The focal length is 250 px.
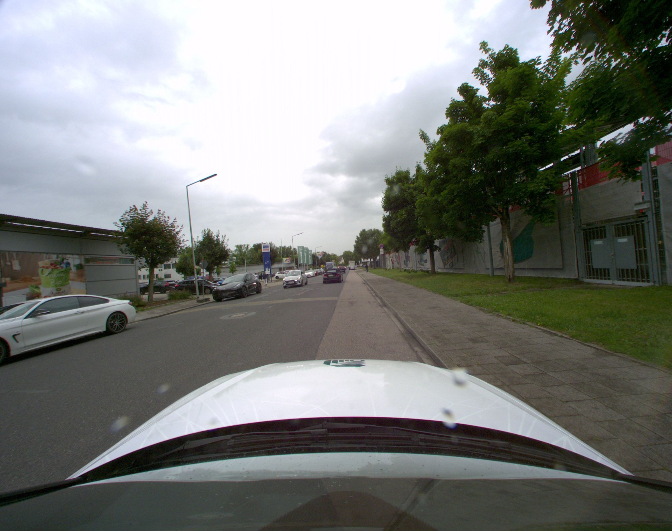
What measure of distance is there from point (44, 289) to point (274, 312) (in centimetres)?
1454

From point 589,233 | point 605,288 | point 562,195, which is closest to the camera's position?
point 605,288

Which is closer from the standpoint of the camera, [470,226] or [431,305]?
[431,305]

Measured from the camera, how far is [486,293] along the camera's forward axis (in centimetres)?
872

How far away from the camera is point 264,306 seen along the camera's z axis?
1069 cm

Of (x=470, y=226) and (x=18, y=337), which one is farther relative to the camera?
(x=470, y=226)

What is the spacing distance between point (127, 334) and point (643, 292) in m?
13.6

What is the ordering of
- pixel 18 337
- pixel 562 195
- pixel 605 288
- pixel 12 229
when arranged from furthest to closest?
pixel 12 229 > pixel 562 195 > pixel 605 288 > pixel 18 337

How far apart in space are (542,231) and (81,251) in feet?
84.0

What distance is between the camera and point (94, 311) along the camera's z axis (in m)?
7.28

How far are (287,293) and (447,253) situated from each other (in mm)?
14711

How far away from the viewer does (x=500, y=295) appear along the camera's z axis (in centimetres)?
758

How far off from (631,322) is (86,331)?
12170 mm

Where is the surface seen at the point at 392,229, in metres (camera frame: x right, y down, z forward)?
(4.14, -2.72, 20.17)

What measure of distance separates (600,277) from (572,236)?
1785 millimetres

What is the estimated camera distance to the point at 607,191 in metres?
8.32

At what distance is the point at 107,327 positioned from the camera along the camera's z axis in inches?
300

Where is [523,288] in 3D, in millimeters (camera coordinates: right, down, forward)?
(6513, 855, 8984)

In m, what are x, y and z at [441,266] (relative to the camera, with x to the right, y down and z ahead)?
(9.74, 0.24, 24.27)

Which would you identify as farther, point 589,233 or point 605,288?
point 589,233

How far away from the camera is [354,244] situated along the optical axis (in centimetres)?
6697

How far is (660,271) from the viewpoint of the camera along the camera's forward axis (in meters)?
7.08

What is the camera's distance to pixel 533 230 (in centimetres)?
1183
